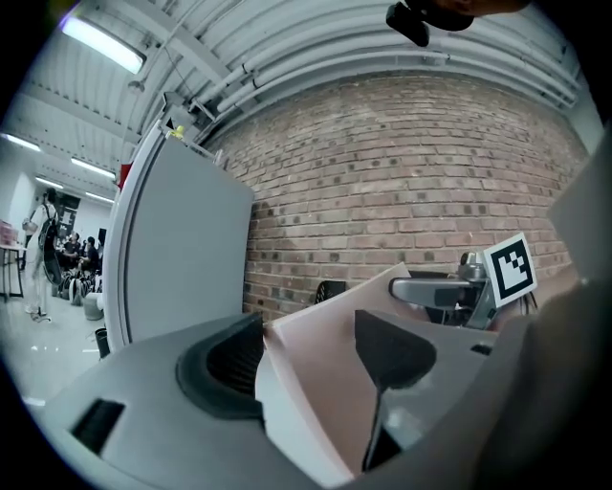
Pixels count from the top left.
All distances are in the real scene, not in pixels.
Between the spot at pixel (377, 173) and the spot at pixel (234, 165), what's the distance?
102.0 cm
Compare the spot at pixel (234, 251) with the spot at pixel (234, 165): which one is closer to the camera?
The spot at pixel (234, 251)
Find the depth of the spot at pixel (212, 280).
50.8 cm
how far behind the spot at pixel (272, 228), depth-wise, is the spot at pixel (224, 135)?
49.1 cm
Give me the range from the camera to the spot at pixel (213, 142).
130.6 cm
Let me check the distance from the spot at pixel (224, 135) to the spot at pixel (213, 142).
21.5 cm
